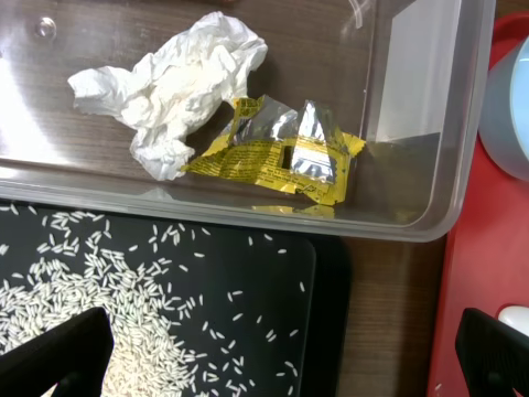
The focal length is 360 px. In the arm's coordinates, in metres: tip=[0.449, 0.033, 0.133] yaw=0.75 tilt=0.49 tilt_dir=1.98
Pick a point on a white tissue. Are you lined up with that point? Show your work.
White tissue: pixel (162, 98)
Where the gripper would land: (247, 253)
Offset right in the image ≈ -0.049 m
Offset up in the image ≈ 0.088 m
Image right, in the arm's axes = (cos(yaw), sin(yaw)) = (cos(0.75), sin(0.75)) = (0.732, 0.682)
Image up, in the arm's axes = (-sin(yaw), cos(yaw)) = (-0.682, 0.732)
Move = offset right × image right + offset up × image up = -0.049 × (0.732, 0.682) + 0.088 × (-0.682, 0.732) = (-0.096, 0.031) m
Goal = tip + move = (0.449, 0.033) + (-0.096, 0.031) = (0.353, 0.064) m
Length of the move = √((-0.096)² + 0.031²) = 0.101 m
Lined up (within 0.02 m)? 0.101 ≥ 0.02, so no
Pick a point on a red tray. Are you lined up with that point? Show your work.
Red tray: pixel (520, 260)
Where the gripper would land: (247, 253)
Offset right in the image ≈ 0.212 m
Offset up in the image ≈ -0.010 m
Image right, in the arm's axes = (cos(yaw), sin(yaw)) = (cos(0.75), sin(0.75)) = (0.732, 0.682)
Image up, in the arm's axes = (-sin(yaw), cos(yaw)) = (-0.682, 0.732)
Move = offset right × image right + offset up × image up = 0.212 × (0.732, 0.682) + (-0.010) × (-0.682, 0.732) = (0.162, 0.137) m
Goal = tip + move = (0.449, 0.033) + (0.162, 0.137) = (0.611, 0.170) m
Length of the move = √(0.162² + 0.137²) = 0.212 m
Lined up (within 0.02 m)? 0.212 ≥ 0.02, so no
